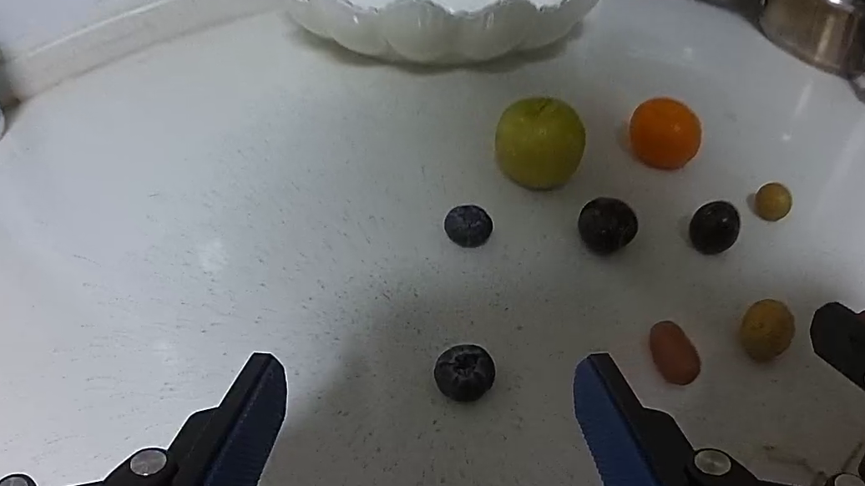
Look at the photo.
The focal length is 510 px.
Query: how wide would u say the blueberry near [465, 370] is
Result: about 2.2 centimetres
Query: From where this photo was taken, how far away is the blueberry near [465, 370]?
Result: about 18.2 centimetres
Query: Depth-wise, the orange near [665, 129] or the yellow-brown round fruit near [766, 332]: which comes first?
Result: the yellow-brown round fruit
